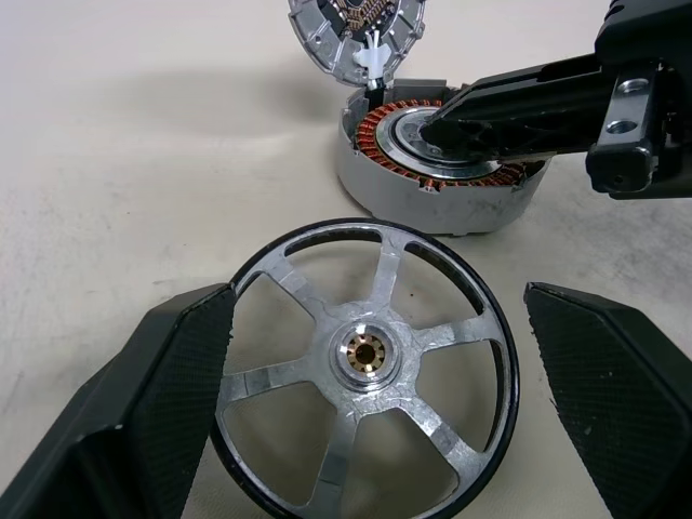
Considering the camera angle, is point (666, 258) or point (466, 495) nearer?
point (466, 495)

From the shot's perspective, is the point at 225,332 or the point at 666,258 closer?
the point at 225,332

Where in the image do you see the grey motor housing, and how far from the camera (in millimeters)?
[431, 205], 167 millimeters

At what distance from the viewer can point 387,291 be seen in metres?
0.12

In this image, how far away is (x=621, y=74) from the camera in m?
0.12

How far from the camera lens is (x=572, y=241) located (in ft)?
0.60

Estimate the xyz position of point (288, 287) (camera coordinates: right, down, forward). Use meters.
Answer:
(-0.015, 0.007, 0.122)

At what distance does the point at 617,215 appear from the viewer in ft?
0.65

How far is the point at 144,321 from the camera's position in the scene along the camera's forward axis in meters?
0.07

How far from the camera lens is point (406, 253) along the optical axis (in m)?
0.17

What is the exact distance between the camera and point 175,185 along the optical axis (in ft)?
0.63

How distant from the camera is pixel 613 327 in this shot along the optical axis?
0.234 ft

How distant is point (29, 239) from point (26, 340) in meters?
0.05

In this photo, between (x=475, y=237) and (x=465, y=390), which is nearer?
(x=465, y=390)

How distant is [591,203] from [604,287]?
54mm

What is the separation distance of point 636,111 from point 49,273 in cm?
19.3

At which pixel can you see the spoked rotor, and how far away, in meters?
[366,351], 0.116 meters

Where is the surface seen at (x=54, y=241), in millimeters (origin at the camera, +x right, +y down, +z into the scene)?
(-113, -8, 166)

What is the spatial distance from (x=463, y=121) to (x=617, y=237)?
9.0 cm
